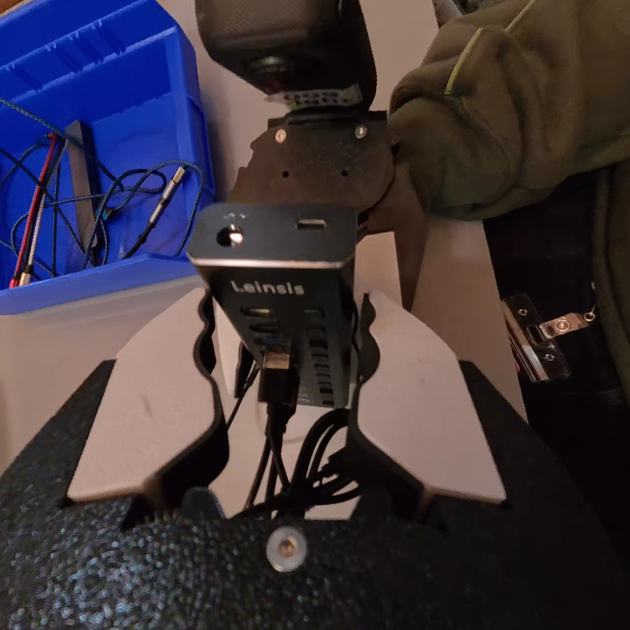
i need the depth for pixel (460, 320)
26.4 cm
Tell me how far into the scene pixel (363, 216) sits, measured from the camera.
16.8 cm
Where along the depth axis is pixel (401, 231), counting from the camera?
16.1 cm
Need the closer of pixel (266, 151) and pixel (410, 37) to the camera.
pixel (266, 151)
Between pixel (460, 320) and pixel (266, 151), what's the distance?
18.6 cm
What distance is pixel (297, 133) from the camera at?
16.9 cm
